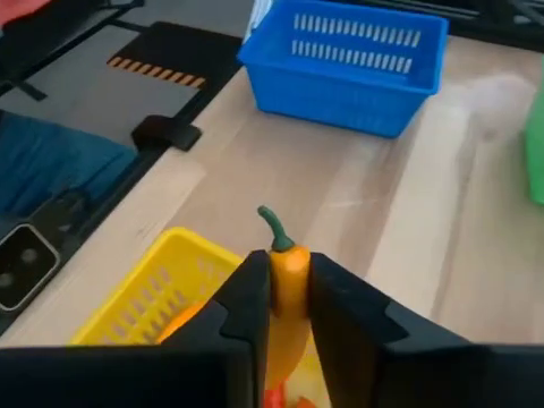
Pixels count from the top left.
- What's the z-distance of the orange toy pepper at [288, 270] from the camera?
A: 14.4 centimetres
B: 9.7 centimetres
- B
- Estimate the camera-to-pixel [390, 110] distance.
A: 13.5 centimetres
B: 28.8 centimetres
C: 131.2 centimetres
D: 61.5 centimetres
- B
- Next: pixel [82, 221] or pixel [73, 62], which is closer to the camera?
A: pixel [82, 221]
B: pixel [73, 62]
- A
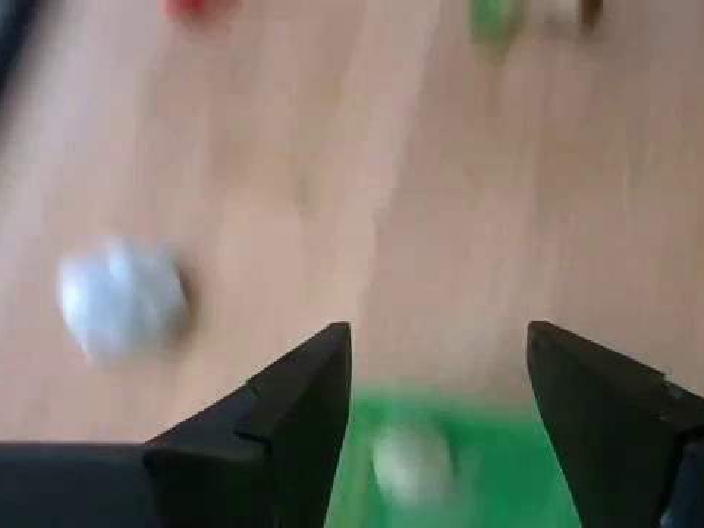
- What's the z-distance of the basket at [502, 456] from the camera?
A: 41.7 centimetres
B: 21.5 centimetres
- B
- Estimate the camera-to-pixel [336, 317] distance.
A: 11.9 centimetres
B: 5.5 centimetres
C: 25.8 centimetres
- C
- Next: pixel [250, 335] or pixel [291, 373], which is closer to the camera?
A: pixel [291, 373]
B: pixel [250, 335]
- A
